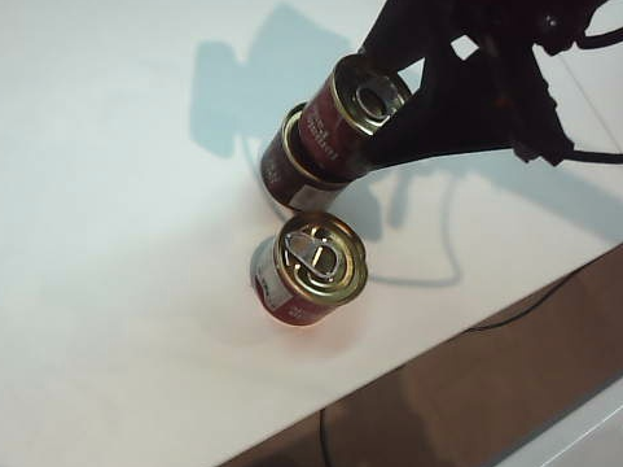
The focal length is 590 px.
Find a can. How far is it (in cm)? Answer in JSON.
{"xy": [311, 267], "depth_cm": 30.2}
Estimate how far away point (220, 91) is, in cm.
36.4
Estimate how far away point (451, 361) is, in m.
1.313
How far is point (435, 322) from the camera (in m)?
0.368
